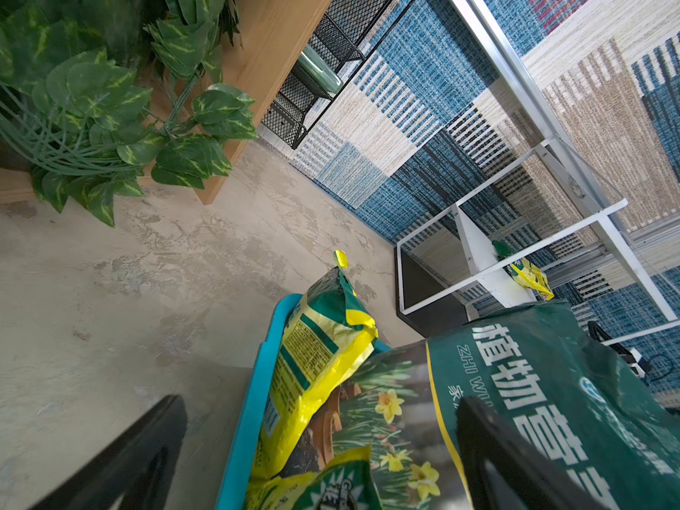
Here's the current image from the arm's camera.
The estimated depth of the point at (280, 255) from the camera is 17.7in.
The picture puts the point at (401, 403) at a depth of 9.3in.
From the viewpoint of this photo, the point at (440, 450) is 8.4in away.
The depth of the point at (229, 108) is 8.9in.
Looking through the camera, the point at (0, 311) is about 8.1in away.
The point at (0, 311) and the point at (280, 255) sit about 11.7in from each other.
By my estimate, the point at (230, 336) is 12.8in from the camera.
